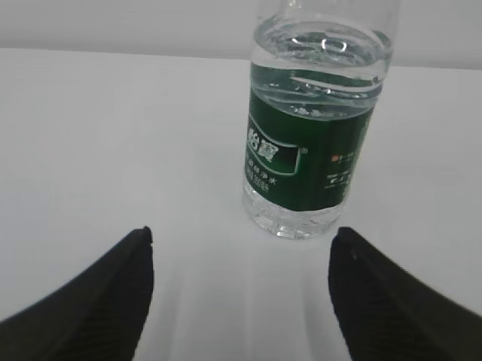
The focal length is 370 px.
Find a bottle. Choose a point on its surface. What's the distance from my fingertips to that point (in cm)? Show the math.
Where the fingertips would meet: at (239, 244), depth ≈ 12.1 cm
Bottle: at (321, 54), depth ≈ 14.3 cm
Forward = object depth - fingertip depth = 14.3 - 12.1 = 2.2 cm
Right of the fingertips ≈ 3.2 cm
Down from the fingertips ≈ -6.9 cm
Straight-line distance = √(forward² + right² + down²) = √(2.2² + 3.2² + (-6.9)²) = 7.9 cm
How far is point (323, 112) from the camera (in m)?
0.15
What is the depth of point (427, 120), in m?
0.31
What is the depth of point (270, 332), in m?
0.16
